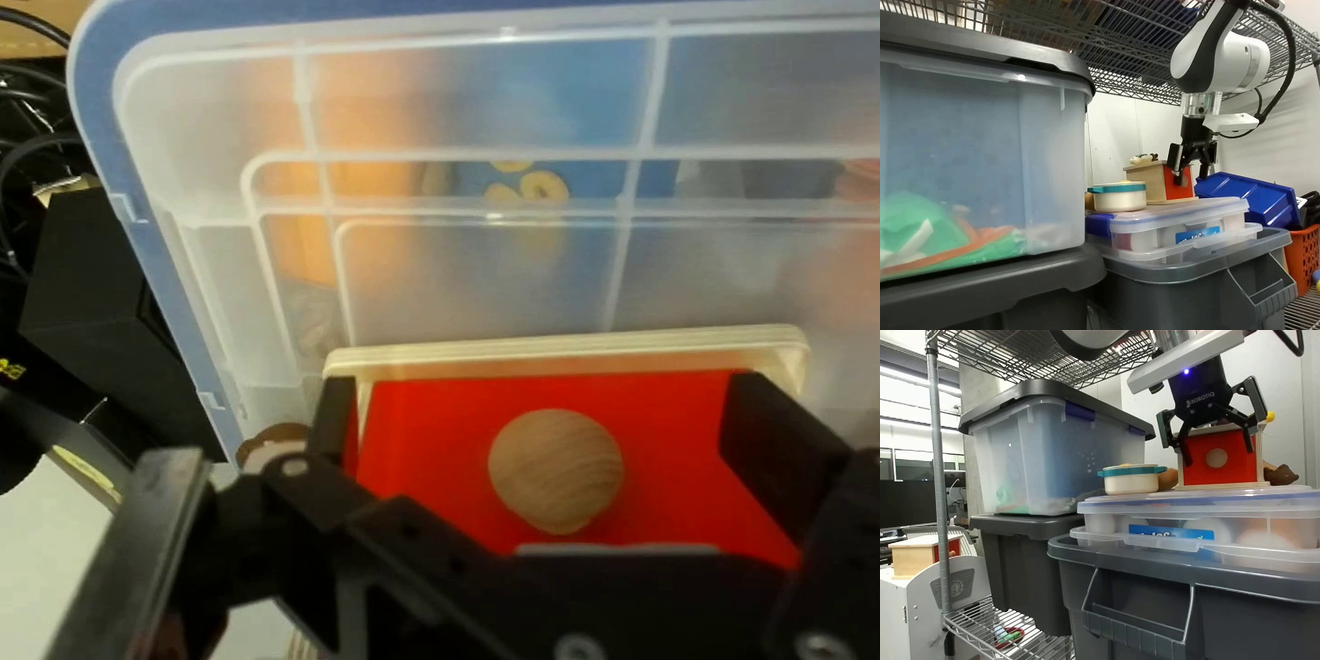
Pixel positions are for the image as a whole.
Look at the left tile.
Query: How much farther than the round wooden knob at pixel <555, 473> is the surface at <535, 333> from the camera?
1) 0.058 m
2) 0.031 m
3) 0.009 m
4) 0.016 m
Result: 2)
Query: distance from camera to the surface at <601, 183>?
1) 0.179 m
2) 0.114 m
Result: 1)
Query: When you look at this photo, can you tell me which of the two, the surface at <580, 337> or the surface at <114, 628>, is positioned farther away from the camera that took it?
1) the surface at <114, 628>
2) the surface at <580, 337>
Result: 2)
